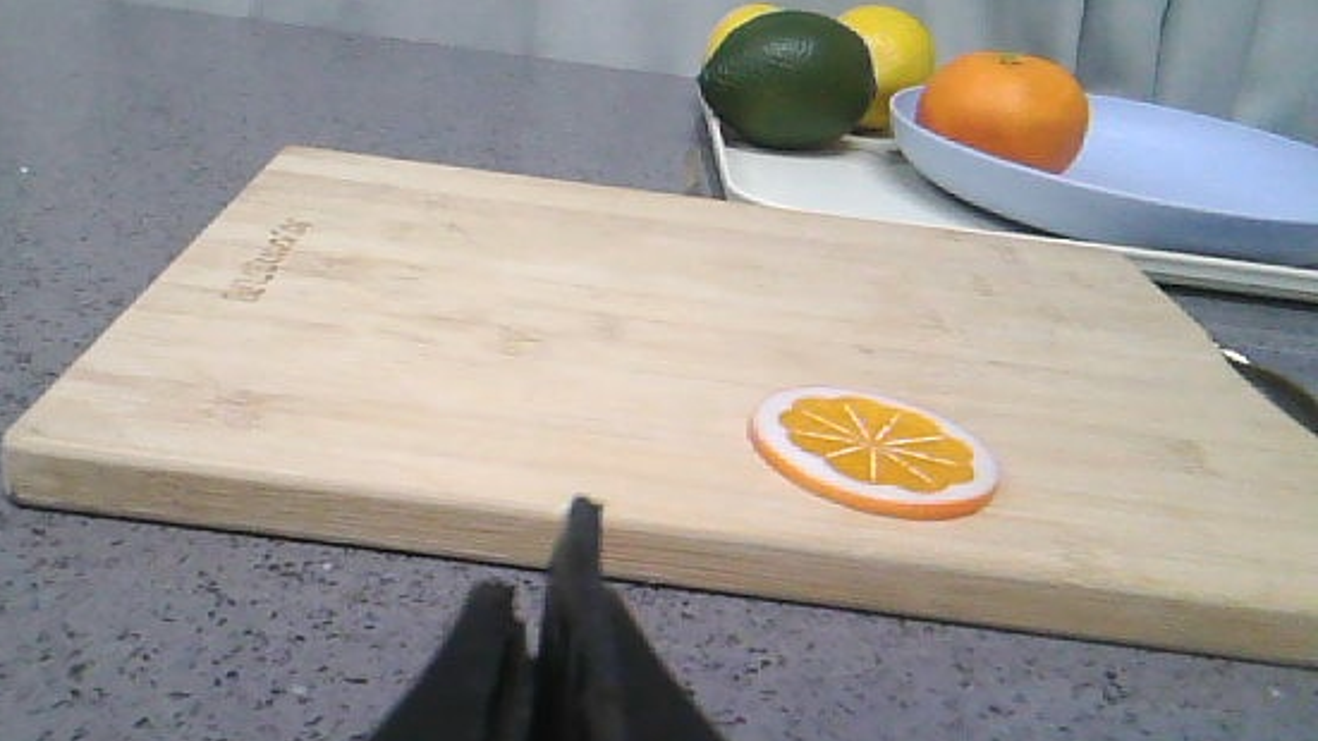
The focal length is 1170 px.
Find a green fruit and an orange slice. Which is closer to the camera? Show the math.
Green fruit: pixel (788, 80), depth ≈ 57.1 cm
Orange slice: pixel (879, 455), depth ≈ 27.8 cm
Comparison: 27.8 < 57.1
Closer: orange slice
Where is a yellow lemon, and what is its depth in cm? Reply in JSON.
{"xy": [900, 44], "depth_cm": 63.3}
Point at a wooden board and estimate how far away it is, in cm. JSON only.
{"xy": [400, 354], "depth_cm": 30.7}
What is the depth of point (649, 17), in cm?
75.2
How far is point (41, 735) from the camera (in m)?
0.199
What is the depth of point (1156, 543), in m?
0.266
